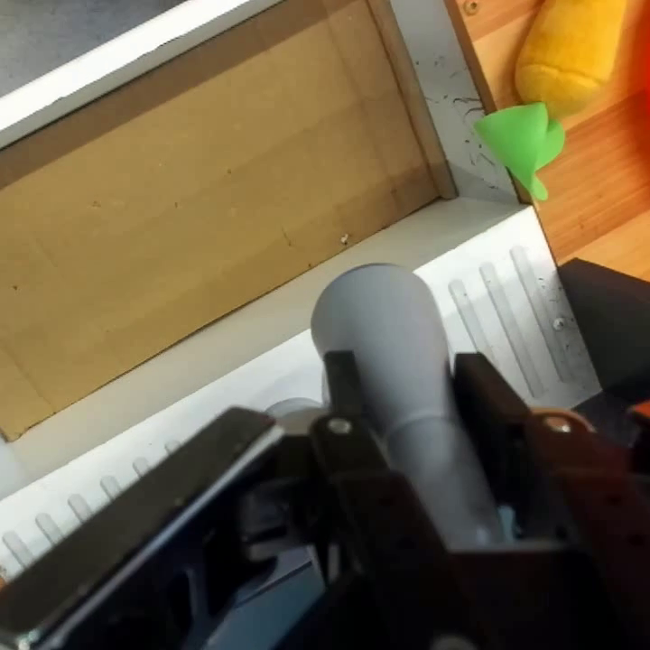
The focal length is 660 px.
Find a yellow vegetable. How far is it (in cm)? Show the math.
Position in the image: (566, 60)
Edges: (524, 45), (613, 64)
Size in the image = √((613 - 524)² + (64 - 45)²) = 91 px
True size ≈ 3.8 cm
Distance = focal length · true size / size in the image = 660 · 3.8 / 91 = 27.6 cm
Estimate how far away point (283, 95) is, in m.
0.387
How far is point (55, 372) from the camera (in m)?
0.398
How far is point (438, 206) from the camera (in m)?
0.419
